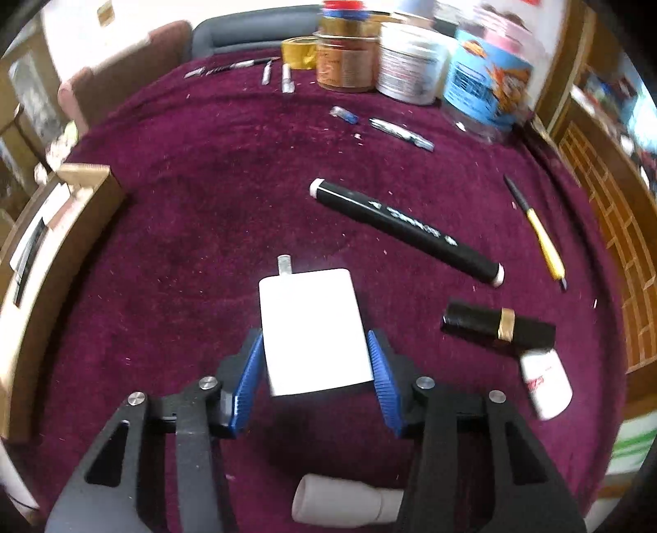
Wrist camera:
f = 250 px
- what is distance of pixel x=392, y=259 to the camera
- Roughly 15.3 centimeters.
- Pixel x=414, y=290 — depth?
- Roughly 14.3 centimeters.
- is pixel x=320, y=253 further away than 12 centimeters from cam
- Yes.
- How far is pixel x=469, y=111 from where the picture was taken?
- Roughly 20.5 centimeters.
- Along the viewing direction, how far away is pixel x=274, y=472?
- Roughly 9.8 centimeters.
- Compare the depth of pixel x=161, y=144 and pixel x=265, y=410; which is closer to the camera?
- Pixel x=265, y=410.
